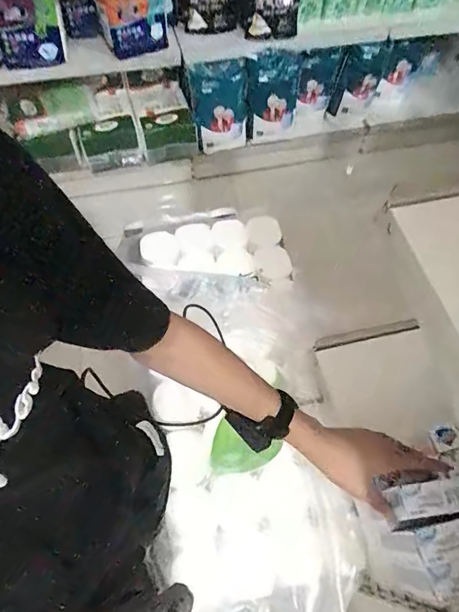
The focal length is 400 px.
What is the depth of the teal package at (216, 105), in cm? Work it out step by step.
Edge pixels: (216, 61), (216, 150)
Actual span ≈ 33.8 cm
Span in the image = 150 - 61 = 89 px
Distance from the camera = focal length · actual span / span in the image = 400 · 33.8 / 89 = 151.9 cm
